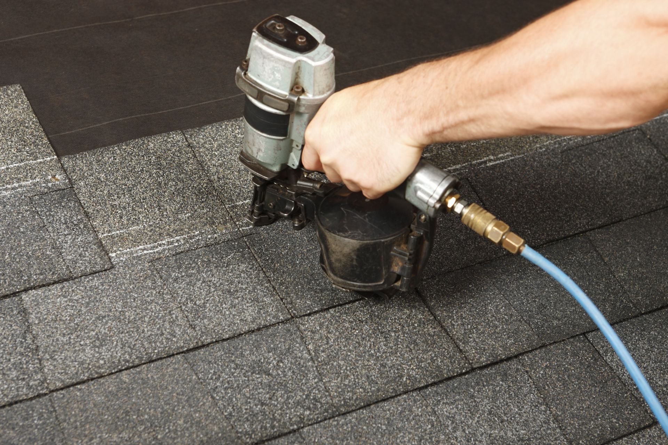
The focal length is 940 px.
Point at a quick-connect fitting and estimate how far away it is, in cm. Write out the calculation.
Pixel: (485, 224)
Edges: (446, 197), (522, 249)
Size in pixels = sqrt((522 - 446)^2 + (249 - 197)^2) = 92 px
Physical size: about 8.3 cm
Distance from the camera = focal length * physical size / size in pixels = 940 * 8.3 / 92 = 84.8 cm
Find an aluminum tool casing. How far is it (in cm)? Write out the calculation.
Pixel: (283, 90)
Edges: (267, 178), (295, 16)
Size in pixels = sqrt((295 - 267)^2 + (178 - 16)^2) = 164 px
Physical size: about 15.3 cm
Distance from the camera = focal length * physical size / size in pixels = 940 * 15.3 / 164 = 87.7 cm
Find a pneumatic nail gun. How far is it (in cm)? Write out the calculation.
Pixel: (302, 197)
Edges: (252, 33), (408, 289)
Size in pixels = sqrt((408 - 252)^2 + (289 - 33)^2) = 300 px
Physical size: about 29.2 cm
Distance from the camera = focal length * physical size / size in pixels = 940 * 29.2 / 300 = 91.5 cm
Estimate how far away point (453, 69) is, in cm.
82.6
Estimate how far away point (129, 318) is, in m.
0.951
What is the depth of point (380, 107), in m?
0.854
